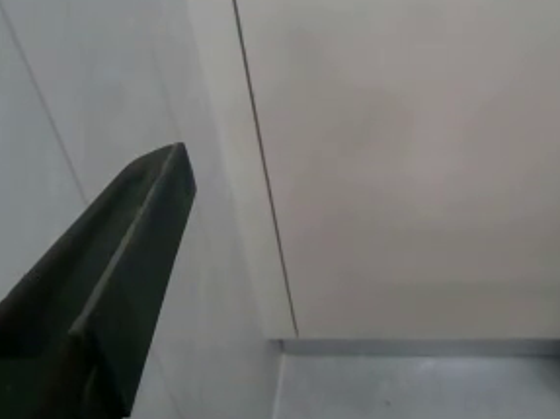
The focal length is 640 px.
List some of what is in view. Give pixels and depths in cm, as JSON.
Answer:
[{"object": "grey floor", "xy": [502, 416], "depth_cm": 74.7}]

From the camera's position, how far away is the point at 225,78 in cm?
48.1

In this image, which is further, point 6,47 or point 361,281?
point 361,281

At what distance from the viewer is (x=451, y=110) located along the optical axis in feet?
1.593

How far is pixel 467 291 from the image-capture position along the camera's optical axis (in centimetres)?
63.0

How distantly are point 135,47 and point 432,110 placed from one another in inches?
9.19

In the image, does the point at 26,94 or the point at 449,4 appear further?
the point at 449,4

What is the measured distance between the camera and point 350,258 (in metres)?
0.607

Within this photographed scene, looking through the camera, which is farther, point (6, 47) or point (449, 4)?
point (449, 4)

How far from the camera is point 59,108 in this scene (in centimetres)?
29.4

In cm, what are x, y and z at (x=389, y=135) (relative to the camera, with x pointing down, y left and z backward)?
(-6.0, -8.9, -50.6)

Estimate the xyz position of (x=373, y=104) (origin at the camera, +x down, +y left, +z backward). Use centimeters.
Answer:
(-8.2, -7.3, -48.7)

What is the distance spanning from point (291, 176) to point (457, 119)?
0.480ft

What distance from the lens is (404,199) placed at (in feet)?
1.812

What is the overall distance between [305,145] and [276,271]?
0.519 ft

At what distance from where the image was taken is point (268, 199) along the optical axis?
56.2 cm

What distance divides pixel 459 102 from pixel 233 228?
0.737ft

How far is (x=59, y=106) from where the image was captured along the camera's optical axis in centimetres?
29.4
